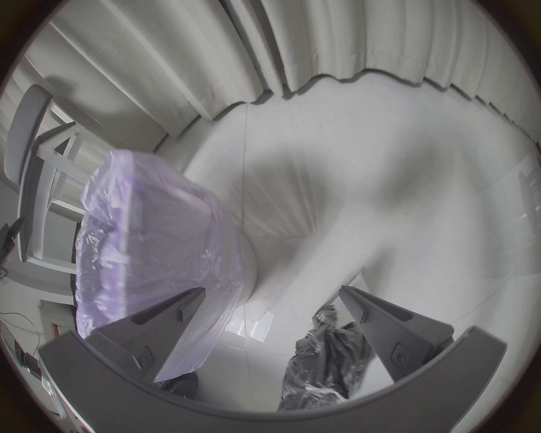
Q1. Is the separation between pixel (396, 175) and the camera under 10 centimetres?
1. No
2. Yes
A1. 1.

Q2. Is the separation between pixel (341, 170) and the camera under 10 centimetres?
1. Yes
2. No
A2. 2.

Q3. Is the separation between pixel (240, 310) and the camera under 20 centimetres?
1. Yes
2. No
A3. 2.

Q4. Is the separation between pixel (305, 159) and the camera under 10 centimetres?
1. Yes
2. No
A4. 2.

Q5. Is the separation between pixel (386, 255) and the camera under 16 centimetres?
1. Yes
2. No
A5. 2.

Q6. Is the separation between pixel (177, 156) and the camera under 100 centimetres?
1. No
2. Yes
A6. 2.

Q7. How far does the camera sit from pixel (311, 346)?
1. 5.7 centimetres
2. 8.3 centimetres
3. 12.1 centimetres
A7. 3.

